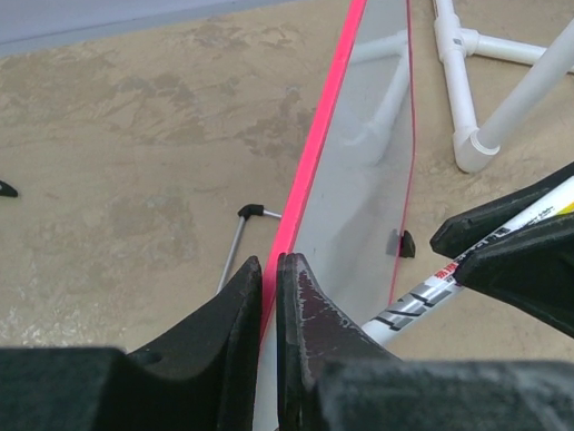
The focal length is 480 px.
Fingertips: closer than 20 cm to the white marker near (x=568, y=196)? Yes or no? yes
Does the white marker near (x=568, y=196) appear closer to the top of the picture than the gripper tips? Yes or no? yes
